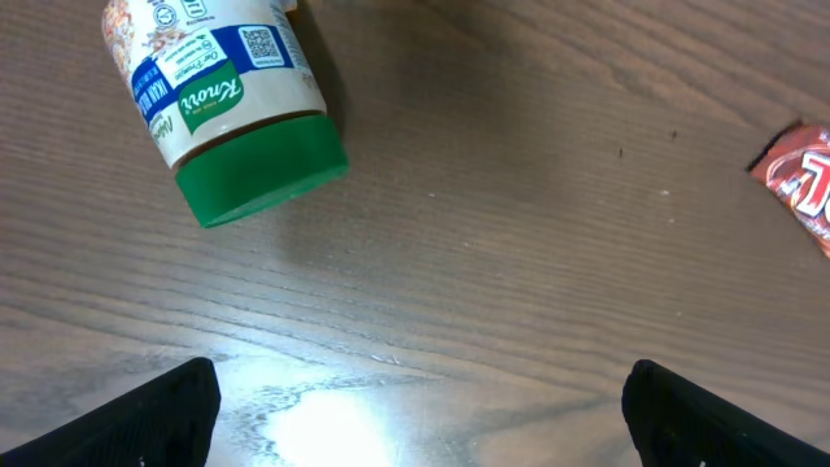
<question>Reading the objects left to right like words in a sentence, does the green lid come after or before the red snack pack?</question>
<answer>before</answer>
<question>To stretch a string straight from the camera to one object, which needs the shorter string, the green lid or the red snack pack?</question>
<answer>the green lid</answer>
<question>If the picture stays fixed, which way must the frame move to put the red snack pack in the centre, left or right?</question>
<answer>right</answer>
<question>If only the gripper can be moved, which way, right or left, should it go in the camera image to line up with the green lid?</question>
<answer>left</answer>
